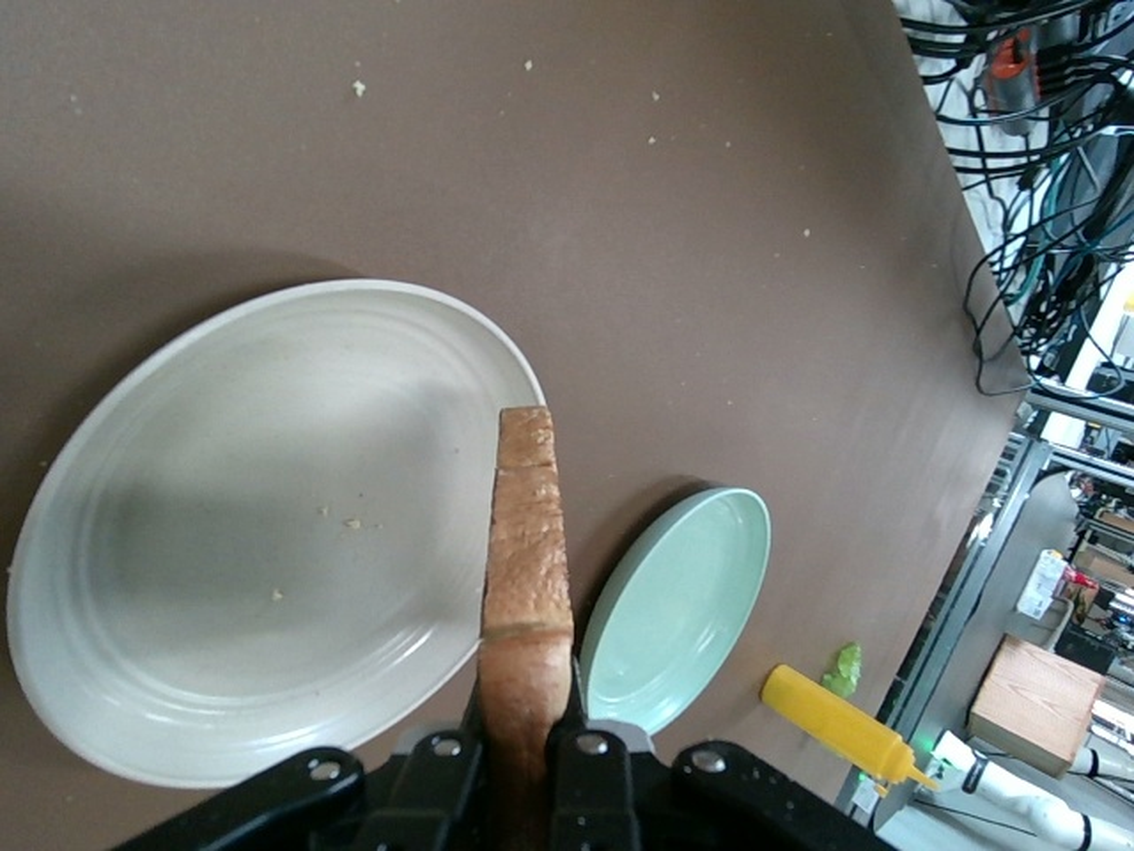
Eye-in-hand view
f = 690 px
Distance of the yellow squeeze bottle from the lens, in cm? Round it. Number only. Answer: 71
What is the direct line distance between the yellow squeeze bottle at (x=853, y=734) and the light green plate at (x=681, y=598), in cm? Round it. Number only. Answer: 35
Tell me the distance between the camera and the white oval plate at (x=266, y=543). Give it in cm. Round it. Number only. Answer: 24
